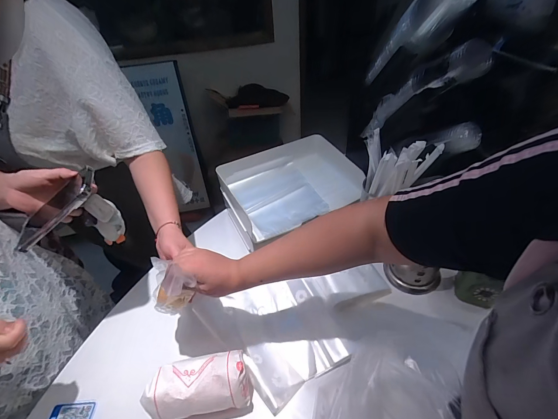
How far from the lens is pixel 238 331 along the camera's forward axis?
574mm

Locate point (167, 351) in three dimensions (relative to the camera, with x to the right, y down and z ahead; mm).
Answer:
(-222, 283, 571)

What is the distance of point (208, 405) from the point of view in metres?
0.45

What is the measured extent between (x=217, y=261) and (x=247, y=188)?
364 mm

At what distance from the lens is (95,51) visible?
548mm

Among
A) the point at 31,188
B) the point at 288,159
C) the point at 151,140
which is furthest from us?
the point at 288,159

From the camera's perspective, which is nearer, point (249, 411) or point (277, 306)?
point (249, 411)

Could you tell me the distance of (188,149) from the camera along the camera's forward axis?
1.56 meters

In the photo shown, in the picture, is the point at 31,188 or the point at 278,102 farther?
the point at 278,102

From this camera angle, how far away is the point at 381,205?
36.4cm

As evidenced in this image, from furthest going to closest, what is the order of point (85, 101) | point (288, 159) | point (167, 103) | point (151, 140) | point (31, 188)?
point (167, 103) > point (288, 159) > point (151, 140) > point (85, 101) > point (31, 188)

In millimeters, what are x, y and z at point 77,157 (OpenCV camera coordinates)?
(-440, -114, 641)

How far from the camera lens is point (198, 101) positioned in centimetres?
141.3

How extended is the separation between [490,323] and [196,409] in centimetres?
42.9

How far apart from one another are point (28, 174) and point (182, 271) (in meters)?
0.32

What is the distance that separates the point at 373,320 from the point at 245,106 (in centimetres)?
113.1

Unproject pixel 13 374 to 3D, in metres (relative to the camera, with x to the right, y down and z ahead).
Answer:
(-0.476, 0.297, 0.517)

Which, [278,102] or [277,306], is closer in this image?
[277,306]

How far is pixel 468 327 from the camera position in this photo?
0.53 meters

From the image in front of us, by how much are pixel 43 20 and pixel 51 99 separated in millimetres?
127

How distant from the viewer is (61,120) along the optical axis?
579 millimetres

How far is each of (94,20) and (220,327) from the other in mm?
1303

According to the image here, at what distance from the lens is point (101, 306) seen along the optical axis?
2.452ft
